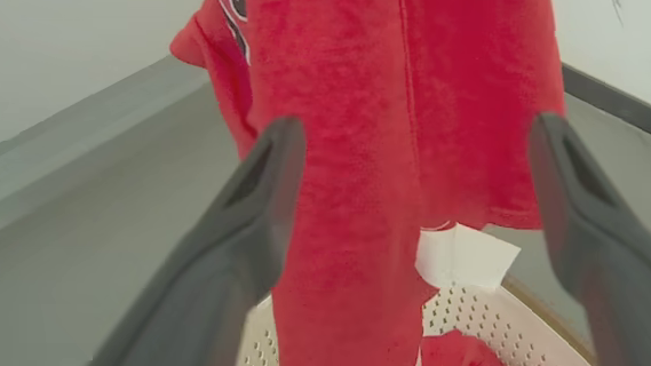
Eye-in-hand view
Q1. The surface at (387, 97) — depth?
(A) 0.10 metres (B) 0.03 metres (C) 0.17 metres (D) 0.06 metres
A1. C

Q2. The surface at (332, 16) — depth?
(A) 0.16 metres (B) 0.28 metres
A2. A

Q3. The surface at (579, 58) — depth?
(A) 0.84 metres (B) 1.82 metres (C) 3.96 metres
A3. A

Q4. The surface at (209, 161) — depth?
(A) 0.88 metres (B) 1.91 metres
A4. A

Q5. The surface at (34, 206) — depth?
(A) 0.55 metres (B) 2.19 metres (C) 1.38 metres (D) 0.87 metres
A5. D

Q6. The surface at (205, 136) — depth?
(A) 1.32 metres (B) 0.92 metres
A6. B

